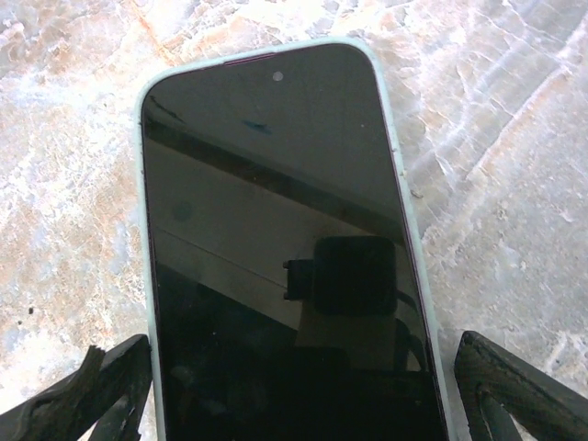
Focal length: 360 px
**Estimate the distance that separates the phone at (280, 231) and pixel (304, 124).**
Looks like 3.0 centimetres.

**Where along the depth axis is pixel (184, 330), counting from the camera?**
Approximately 9.5 centimetres.

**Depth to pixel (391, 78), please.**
Roughly 11.3 centimetres from the viewpoint.

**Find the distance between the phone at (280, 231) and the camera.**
I'd estimate 9.6 centimetres.

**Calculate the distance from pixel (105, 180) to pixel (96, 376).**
Around 6.7 centimetres.

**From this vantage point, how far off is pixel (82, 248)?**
It's about 11.2 centimetres away.

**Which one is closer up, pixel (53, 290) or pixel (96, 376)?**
Pixel (96, 376) is in front.

